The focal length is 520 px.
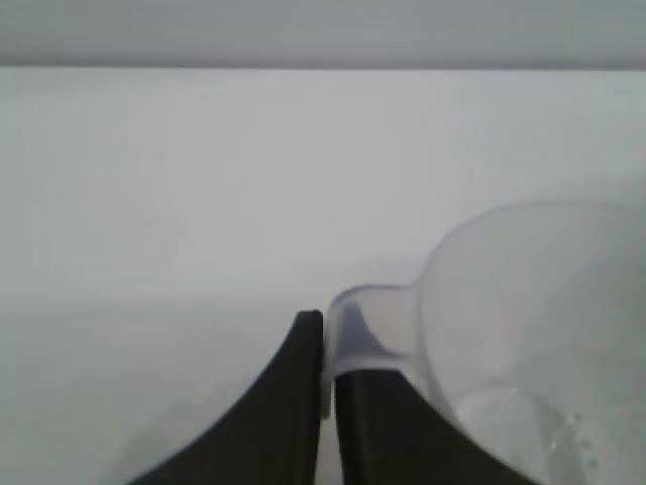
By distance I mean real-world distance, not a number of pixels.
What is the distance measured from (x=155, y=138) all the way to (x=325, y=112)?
3.51 inches

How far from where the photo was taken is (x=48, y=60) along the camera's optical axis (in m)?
0.306

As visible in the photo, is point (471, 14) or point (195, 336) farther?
point (471, 14)

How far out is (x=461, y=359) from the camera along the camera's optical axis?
17.5cm

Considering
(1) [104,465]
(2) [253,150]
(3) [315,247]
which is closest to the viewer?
(1) [104,465]

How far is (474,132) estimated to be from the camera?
280 mm

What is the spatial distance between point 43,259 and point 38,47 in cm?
17.5

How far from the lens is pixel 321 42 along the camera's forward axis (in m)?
0.331

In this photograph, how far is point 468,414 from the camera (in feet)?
0.529

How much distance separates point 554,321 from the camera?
0.190 m

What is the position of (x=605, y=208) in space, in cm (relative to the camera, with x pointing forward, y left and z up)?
(24.0, -12.6, 0.9)

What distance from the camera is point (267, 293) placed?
7.29 inches

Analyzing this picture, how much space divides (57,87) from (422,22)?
0.709 ft

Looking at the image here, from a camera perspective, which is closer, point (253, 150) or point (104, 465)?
point (104, 465)

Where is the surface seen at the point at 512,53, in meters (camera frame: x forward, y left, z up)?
(0.356, -0.124, 0.119)

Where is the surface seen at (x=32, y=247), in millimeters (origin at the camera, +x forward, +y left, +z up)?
(192, 109, -7)

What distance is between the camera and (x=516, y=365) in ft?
0.575

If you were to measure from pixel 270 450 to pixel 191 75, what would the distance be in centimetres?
26.9

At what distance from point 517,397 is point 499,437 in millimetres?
16

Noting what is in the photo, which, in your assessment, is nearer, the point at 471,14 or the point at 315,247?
the point at 315,247

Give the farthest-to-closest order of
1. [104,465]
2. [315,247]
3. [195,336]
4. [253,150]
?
[253,150] > [315,247] > [195,336] > [104,465]

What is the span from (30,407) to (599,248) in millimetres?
215

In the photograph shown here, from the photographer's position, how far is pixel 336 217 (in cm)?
21.9
